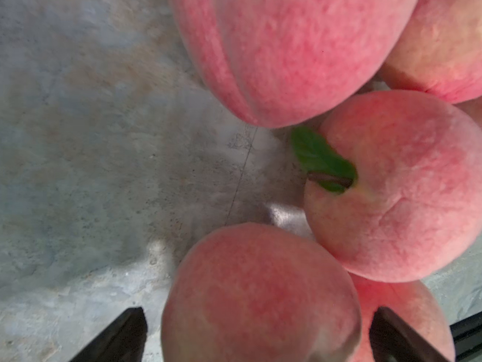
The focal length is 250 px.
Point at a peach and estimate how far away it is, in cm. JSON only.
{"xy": [261, 313], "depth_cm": 7.6}
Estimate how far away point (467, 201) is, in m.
0.084
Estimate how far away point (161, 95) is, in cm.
10.8
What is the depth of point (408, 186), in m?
0.084
